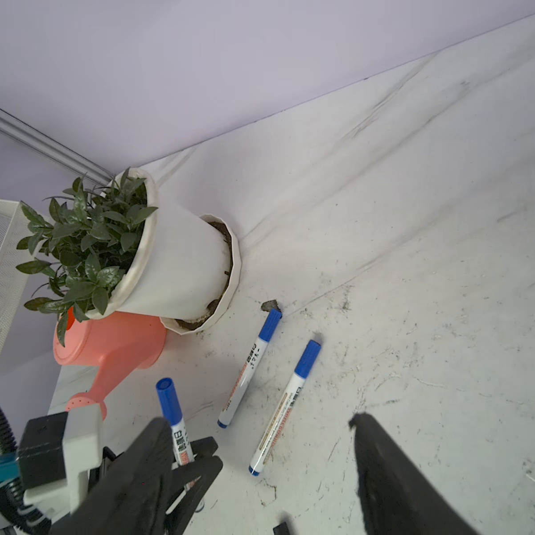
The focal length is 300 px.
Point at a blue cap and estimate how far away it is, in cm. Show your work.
Pixel: (309, 355)
Edge pixels: (299, 376), (316, 342)
Apparent size = √((316 − 299)² + (376 − 342)²) = 38 px
Real size ≈ 3.5 cm
Distance from the camera = focal length × real size / apparent size = 300 × 3.5 / 38 = 27.6 cm
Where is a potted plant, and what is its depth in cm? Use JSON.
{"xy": [140, 259], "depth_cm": 28.6}
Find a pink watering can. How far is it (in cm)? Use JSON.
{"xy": [119, 342], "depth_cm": 39.6}
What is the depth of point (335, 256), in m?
0.32
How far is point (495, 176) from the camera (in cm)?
25.3
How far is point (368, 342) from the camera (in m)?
0.28
